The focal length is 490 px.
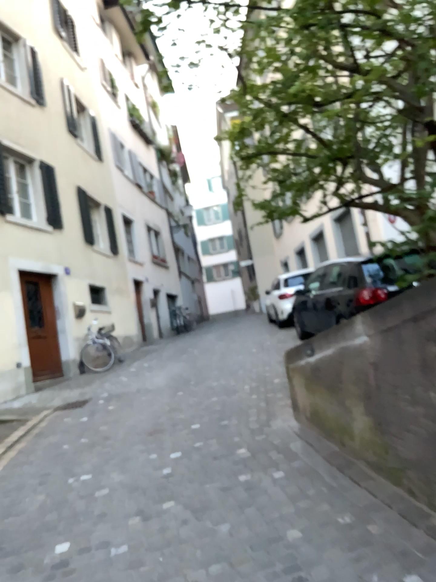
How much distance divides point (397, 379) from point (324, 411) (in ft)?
3.58

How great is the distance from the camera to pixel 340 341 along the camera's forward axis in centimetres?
347

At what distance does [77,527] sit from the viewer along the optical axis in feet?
10.5

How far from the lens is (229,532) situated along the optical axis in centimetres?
280

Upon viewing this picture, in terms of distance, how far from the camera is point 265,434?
13.8 ft

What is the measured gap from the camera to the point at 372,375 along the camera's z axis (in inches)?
122

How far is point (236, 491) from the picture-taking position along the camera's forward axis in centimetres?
328

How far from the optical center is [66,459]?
4.61 metres

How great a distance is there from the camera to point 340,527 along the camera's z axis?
8.63 feet

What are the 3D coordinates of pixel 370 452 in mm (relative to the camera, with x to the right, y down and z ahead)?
(987, 1080, 3170)

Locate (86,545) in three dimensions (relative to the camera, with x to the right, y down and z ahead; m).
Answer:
(-0.79, 1.57, 2.97)

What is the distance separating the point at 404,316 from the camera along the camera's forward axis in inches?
111

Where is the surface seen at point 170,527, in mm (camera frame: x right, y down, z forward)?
(-282, 1468, 2979)

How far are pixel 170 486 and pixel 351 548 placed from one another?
4.93 ft
